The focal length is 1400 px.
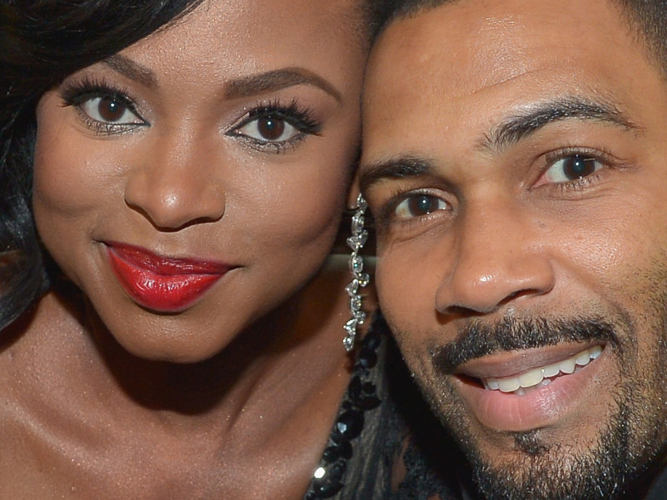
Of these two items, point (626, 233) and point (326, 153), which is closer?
point (626, 233)

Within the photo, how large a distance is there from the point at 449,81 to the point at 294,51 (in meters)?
0.23

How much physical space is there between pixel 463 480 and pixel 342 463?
0.31 m

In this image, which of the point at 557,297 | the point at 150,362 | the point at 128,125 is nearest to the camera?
the point at 557,297

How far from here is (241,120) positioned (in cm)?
169

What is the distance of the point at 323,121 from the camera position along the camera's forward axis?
5.66 feet

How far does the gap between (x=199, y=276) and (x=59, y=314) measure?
0.42 m

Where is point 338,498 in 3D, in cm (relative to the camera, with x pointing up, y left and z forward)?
(-37, -1, 207)

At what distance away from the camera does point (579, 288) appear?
57.2 inches

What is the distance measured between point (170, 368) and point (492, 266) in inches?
29.1

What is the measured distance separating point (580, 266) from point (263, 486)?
2.60ft

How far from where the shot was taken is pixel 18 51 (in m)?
1.77

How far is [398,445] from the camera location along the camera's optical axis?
199 cm

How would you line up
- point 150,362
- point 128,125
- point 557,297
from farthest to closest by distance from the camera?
1. point 150,362
2. point 128,125
3. point 557,297

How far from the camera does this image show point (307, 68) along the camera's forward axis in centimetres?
169

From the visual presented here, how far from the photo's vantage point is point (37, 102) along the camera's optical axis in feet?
6.00

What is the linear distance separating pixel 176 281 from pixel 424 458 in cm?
44

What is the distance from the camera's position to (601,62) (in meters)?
1.51

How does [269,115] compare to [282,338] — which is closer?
[269,115]

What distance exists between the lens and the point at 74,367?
2.03 meters

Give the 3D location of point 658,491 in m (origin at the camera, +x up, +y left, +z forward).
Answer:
(-0.28, -0.37, 1.59)

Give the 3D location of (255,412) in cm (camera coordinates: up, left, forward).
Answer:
(-25, 12, 211)

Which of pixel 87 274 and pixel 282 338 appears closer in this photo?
pixel 87 274
